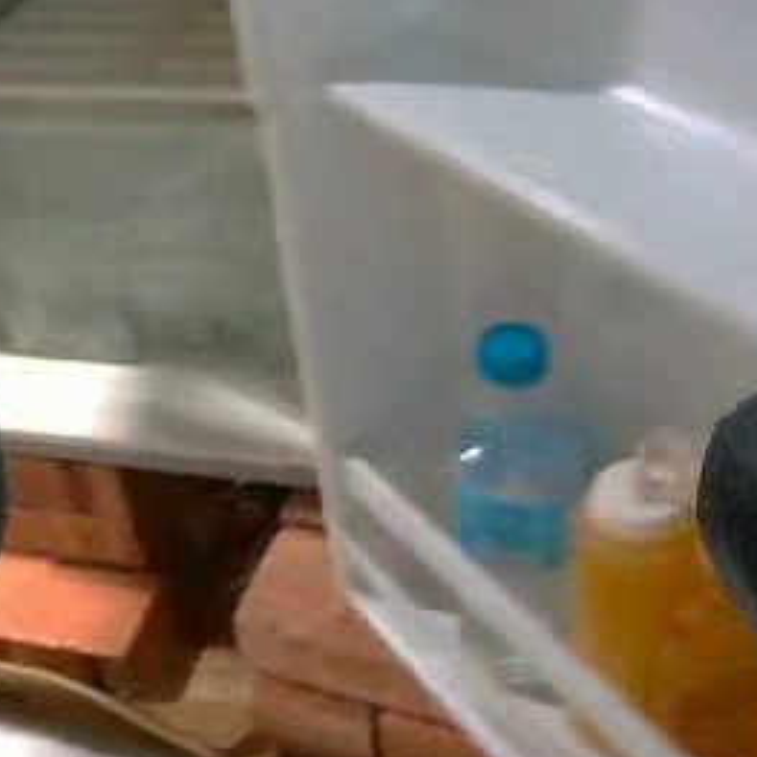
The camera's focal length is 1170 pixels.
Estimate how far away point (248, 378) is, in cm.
92.6
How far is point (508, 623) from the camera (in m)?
0.562
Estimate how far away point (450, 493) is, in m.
0.603
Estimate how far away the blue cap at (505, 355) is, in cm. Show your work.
Physical size ≈ 3.1 cm
Endpoints: (476, 355), (548, 355)
Size in pixels = 548 - 476 = 72 px
Distance = focal length × physical size / size in pixels = 1170 × 3.1 / 72 = 50.4 cm
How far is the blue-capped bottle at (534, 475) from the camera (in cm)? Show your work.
Physical size ≈ 5.8 cm
Endpoints: (459, 468), (582, 481)
Size in pixels = √((582 - 459)² + (481 - 468)²) = 124 px
Distance = focal length × physical size / size in pixels = 1170 × 5.8 / 124 = 54.7 cm
